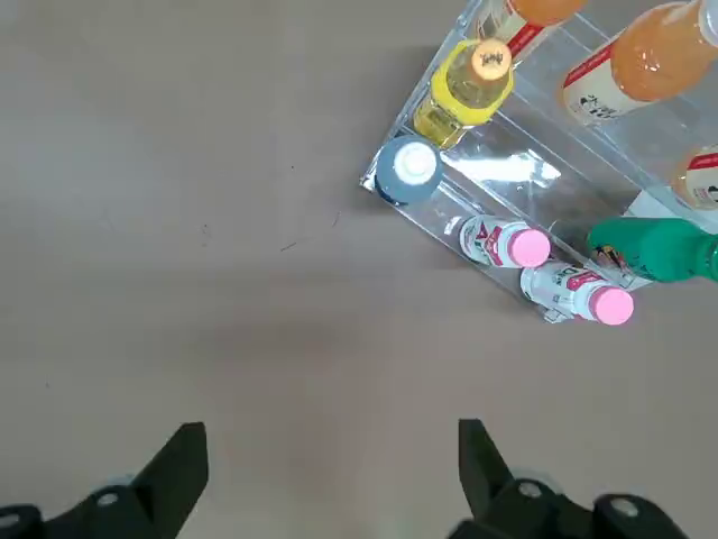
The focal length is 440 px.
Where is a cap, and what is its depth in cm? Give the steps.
Position in the image: (609, 303)
Opposite edges: (589, 305), (633, 305)
Size in the image = 633 − 589 = 44 px
Actual size ≈ 4.3 cm
Distance = focal length × actual size ÷ size in the image = 440 × 4.3 ÷ 44 = 43.0 cm
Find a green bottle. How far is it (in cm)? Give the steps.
Position in the image: (662, 249)
Opposite edges: (652, 219), (652, 280)
Size in the image = 280 − 219 = 61 px
Actual size ≈ 6.1 cm
Distance = focal length × actual size ÷ size in the image = 440 × 6.1 ÷ 61 = 44.0 cm
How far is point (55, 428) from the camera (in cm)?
68.5
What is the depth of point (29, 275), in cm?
65.4
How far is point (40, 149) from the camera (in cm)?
63.0
